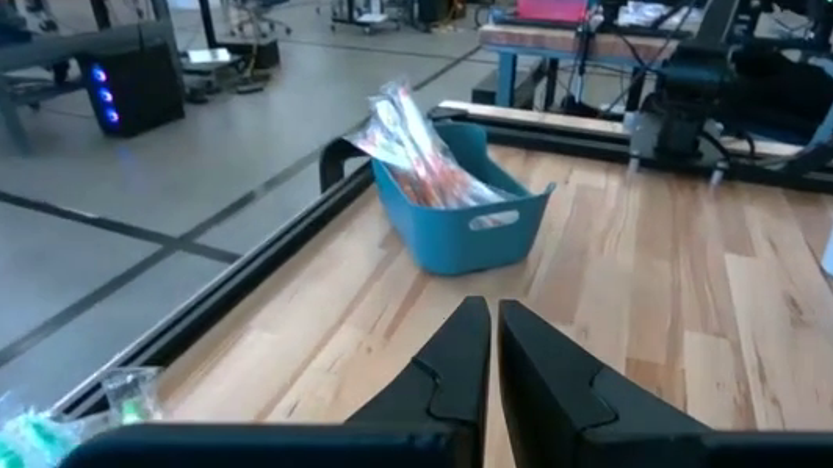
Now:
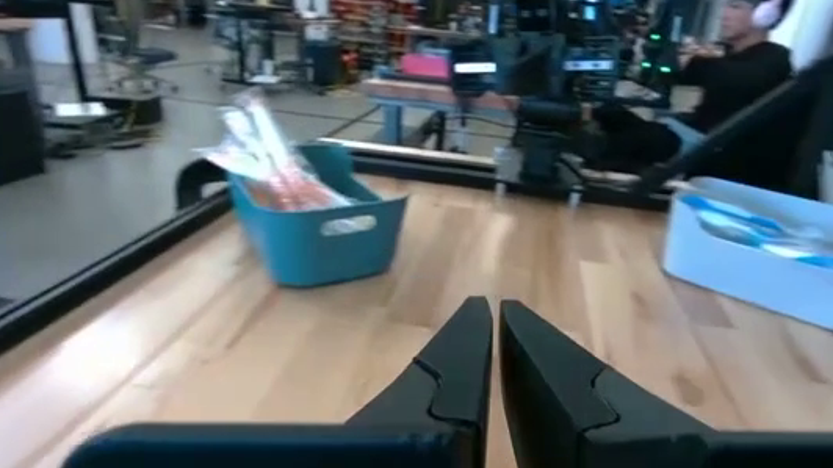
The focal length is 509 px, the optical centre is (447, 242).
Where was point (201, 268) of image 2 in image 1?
[352, 250]
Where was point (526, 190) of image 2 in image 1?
[662, 165]
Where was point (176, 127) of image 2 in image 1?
[291, 70]
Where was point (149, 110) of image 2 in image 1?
[268, 54]
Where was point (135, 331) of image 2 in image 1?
[304, 316]
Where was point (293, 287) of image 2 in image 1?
[439, 274]
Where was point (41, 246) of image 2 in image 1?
[185, 186]
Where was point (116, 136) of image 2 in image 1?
[240, 81]
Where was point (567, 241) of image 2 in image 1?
[710, 229]
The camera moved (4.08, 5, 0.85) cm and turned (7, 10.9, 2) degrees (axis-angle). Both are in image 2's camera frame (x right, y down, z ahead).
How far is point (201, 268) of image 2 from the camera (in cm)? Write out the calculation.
Same point in image 1: (352, 250)
Lens distortion: small
Without the rotation = (352, 250) rotated by (-7, -10.9, -2) degrees = (247, 320)
Parallax in y = 320 - 268 = 52 px
Pixels from centre = 320 - 242 = 78 px
Depth = (focal length · move down - pixels from centre · move ahead) / parallax = (509 · 5 - 78 · 0.85) / 52 = (2545 - 66.3) / 52 = 2478.7 / 52 = 47.7 cm
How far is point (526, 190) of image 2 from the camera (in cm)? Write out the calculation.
Same point in image 1: (662, 165)
Lens distortion: small
Without the rotation = (662, 165) rotated by (-7, -10.9, -2) degrees = (552, 225)
Parallax in y = 225 - 190 = 35 px
Pixels from centre = 225 - 242 = -17 px
Depth = (focal length · move down - pixels from centre · move ahead) / parallax = (509 · 5 - (-17) · 0.85) / 35 = (2545 - (-14.45)) / 35 = 2559.45 / 35 = 73.1 cm
